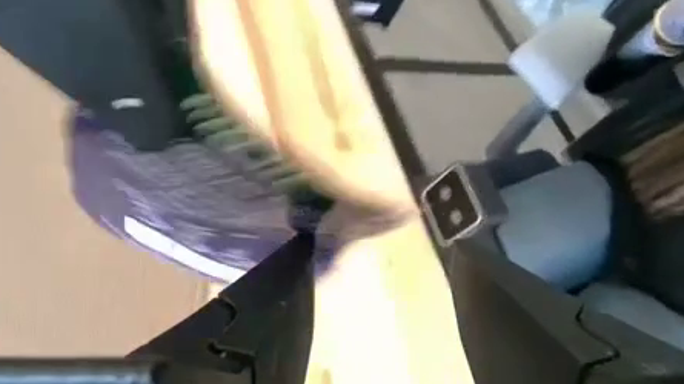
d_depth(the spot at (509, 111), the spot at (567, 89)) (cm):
134
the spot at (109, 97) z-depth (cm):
9
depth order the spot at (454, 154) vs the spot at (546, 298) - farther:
spot at (454, 154)
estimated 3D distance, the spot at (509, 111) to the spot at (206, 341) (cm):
210
